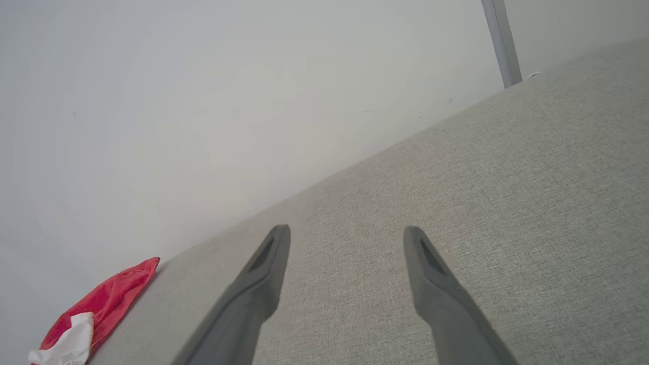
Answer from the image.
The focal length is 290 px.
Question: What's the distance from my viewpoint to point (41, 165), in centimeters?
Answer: 66.2

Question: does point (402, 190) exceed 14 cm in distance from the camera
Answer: Yes.

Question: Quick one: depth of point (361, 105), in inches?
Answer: 21.9

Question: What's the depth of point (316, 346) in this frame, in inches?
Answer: 8.9

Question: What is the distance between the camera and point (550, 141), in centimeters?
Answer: 24.5

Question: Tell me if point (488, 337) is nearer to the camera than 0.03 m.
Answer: No.

